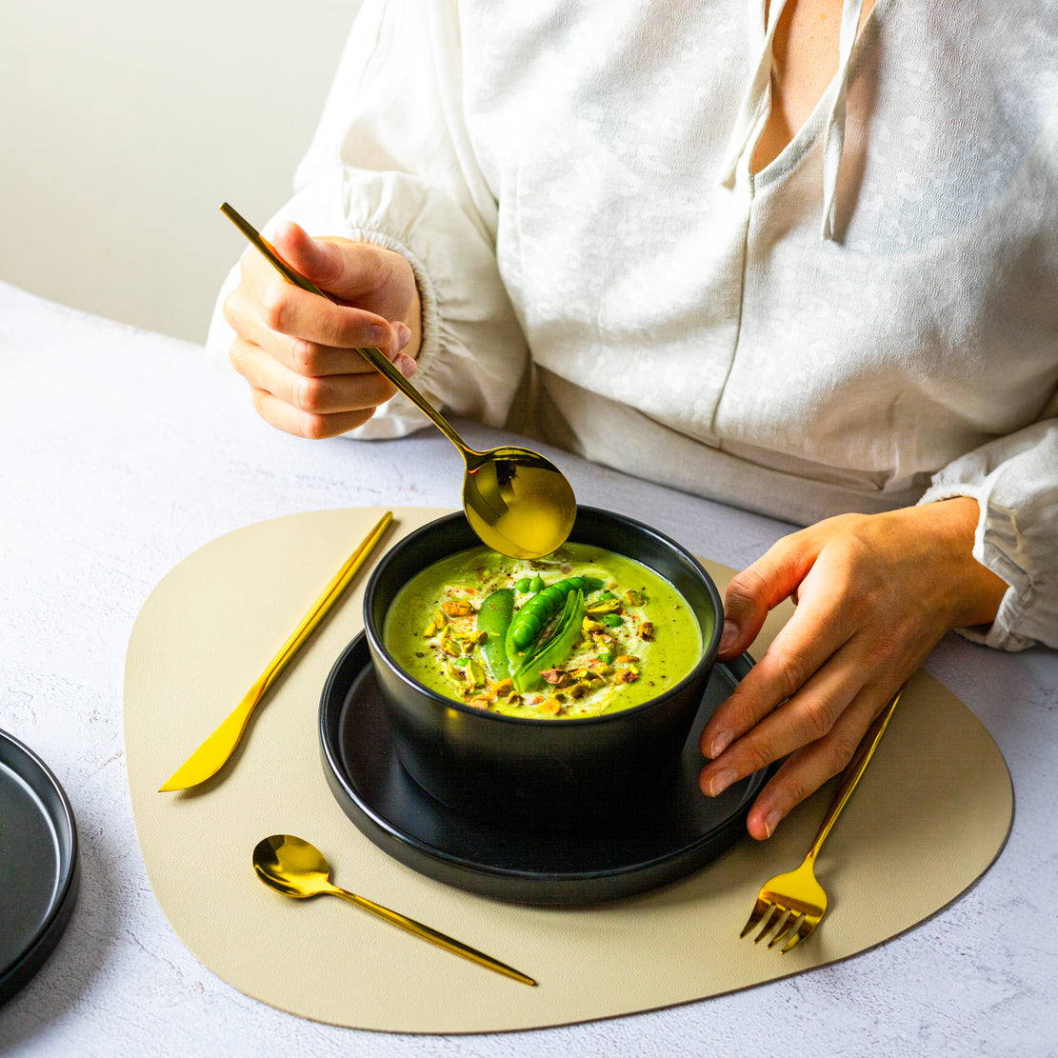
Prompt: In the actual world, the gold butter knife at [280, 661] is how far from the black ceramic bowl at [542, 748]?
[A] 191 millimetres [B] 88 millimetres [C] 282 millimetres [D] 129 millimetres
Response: [A]

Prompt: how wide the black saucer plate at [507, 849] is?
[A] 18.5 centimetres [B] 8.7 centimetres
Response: [A]

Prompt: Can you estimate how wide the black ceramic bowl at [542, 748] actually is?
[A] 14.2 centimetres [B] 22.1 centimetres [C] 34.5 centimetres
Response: [A]

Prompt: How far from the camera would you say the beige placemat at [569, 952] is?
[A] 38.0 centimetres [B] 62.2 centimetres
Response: [B]

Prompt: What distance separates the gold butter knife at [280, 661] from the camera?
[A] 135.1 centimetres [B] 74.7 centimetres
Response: [B]

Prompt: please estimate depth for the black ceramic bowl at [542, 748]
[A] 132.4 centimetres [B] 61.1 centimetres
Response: [B]

